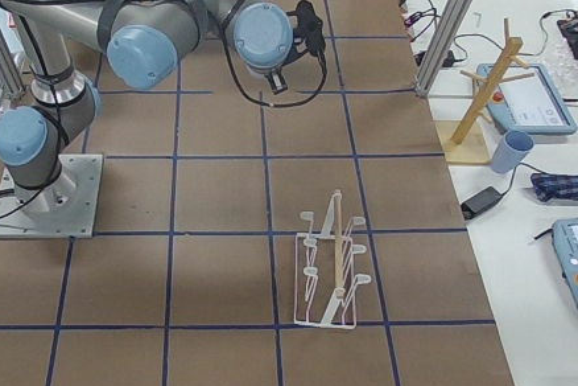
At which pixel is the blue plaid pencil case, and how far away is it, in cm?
(546, 185), 130.5 cm
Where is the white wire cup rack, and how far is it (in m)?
(323, 292), 1.085 m
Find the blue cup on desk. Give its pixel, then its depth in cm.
(515, 144), 131.0 cm
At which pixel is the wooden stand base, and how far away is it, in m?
(466, 139), 1.397 m
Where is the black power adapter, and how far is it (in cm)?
(491, 196), 130.3 cm
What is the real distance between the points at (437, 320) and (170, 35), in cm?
82.1
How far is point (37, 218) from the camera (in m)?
1.19
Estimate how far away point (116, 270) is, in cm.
113.4
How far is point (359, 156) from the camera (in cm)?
129.8
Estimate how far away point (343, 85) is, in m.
1.43
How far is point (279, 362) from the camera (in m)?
1.02
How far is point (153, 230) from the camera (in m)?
1.19
